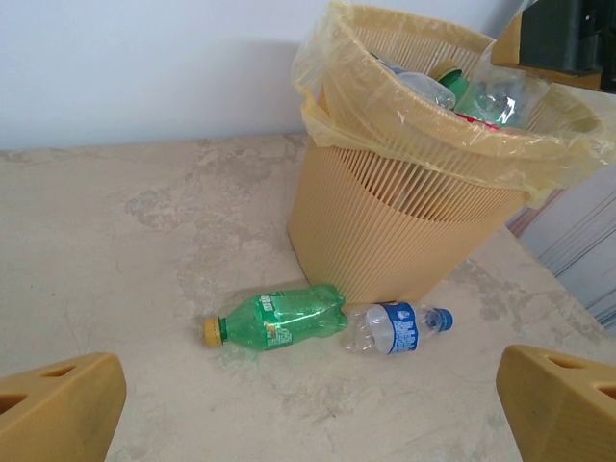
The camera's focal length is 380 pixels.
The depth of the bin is 13 inches.
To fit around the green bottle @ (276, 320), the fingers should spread 2 inches.
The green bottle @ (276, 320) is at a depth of 16 inches.
